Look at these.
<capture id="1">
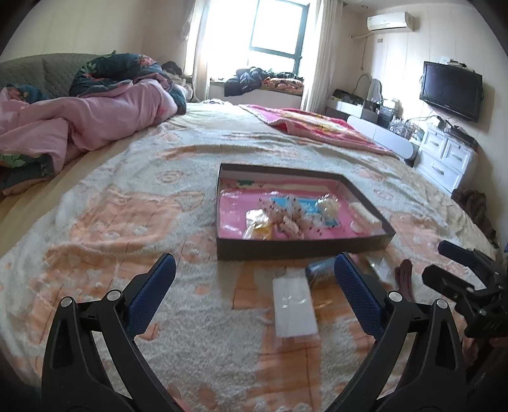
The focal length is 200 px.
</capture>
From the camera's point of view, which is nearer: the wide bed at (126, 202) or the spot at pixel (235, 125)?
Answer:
Pretty sure it's the wide bed at (126, 202).
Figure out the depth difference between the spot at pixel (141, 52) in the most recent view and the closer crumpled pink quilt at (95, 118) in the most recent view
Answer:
I'd say 138 centimeters.
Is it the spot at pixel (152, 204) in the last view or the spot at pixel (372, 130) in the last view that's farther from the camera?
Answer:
Farther: the spot at pixel (372, 130) in the last view
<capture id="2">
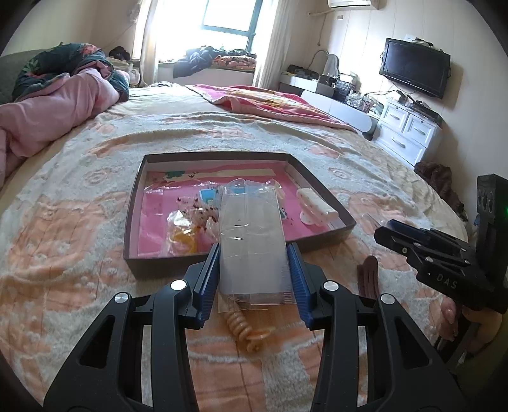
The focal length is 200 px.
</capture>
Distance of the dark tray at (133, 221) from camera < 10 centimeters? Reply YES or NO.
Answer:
NO
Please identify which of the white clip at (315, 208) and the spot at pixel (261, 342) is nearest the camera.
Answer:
The nearer one is the spot at pixel (261, 342).
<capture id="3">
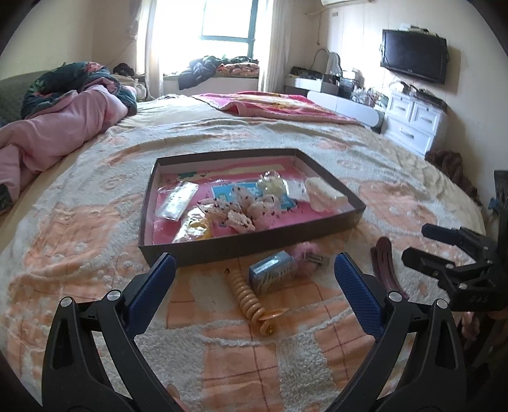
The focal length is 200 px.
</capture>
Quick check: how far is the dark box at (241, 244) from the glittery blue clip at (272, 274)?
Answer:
I get 5 centimeters.
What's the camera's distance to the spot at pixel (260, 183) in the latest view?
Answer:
Roughly 31 centimeters.
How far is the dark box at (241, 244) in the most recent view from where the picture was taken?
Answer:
About 20 centimeters.
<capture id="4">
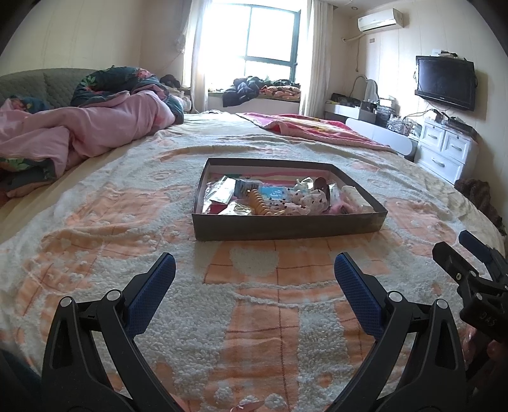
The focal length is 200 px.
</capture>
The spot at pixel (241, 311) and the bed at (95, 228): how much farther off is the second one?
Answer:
Around 6 centimeters deeper.
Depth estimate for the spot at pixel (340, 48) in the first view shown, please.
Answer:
214 centimeters from the camera.
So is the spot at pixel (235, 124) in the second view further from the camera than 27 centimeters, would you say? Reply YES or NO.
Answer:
YES
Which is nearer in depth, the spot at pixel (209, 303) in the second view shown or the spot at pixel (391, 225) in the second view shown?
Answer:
Looks like the spot at pixel (209, 303) in the second view shown.
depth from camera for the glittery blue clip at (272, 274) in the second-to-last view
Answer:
Depth: 17 centimeters.
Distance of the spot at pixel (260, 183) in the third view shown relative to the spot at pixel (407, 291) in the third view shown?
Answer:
Roughly 26 centimeters in a straight line.
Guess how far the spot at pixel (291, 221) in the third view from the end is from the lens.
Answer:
It's about 29 centimeters away.
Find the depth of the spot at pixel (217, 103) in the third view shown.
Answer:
It's about 100 centimeters away.
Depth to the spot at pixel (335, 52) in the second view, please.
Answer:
Its depth is about 196 centimeters.
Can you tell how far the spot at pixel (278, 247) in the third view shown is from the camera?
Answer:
Depth: 23 centimeters.
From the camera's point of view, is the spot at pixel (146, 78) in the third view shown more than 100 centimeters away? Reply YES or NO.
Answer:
YES
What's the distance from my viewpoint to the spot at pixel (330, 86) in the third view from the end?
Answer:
Depth: 203 centimeters.
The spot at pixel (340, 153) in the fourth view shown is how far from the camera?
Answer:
Depth: 68 centimeters.
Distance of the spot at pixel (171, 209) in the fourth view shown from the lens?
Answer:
Looks like 30 centimeters.
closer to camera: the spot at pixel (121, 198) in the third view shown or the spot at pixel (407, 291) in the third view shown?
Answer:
Should be the spot at pixel (407, 291) in the third view shown.
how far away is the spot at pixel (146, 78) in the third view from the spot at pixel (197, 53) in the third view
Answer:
It comes to 106 centimeters.
